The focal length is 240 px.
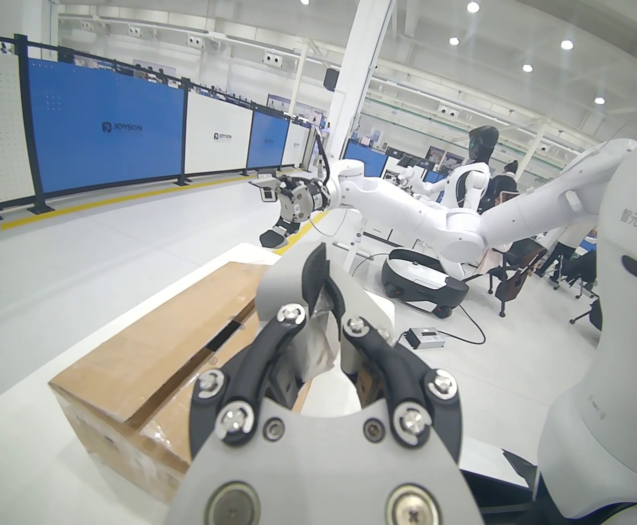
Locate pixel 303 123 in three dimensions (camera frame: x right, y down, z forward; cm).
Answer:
(-48.1, -300.1, 504.0)

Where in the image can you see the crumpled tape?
(318, 344)

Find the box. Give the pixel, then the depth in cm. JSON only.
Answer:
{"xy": [164, 344], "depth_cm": 26.1}

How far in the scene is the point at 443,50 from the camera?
4915 millimetres

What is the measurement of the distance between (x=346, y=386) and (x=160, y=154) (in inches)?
116.99

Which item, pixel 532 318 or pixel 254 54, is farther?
pixel 254 54

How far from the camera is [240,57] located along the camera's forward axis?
17.203ft

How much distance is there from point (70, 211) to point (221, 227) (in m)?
1.114

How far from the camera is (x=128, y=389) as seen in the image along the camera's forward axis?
209mm

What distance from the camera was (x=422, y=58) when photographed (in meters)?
5.140

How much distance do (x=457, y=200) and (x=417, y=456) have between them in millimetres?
1992

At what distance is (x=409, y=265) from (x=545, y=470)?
1.689 metres

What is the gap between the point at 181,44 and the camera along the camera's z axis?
480.3 centimetres

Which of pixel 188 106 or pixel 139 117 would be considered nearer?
pixel 139 117

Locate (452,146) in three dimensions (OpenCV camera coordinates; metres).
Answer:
(3.199, -2.950, 5.918)

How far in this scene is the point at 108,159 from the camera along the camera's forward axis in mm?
1962

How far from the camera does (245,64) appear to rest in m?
5.319

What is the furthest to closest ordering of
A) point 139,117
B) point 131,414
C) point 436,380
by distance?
point 139,117 > point 131,414 > point 436,380

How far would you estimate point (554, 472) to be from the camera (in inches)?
13.43
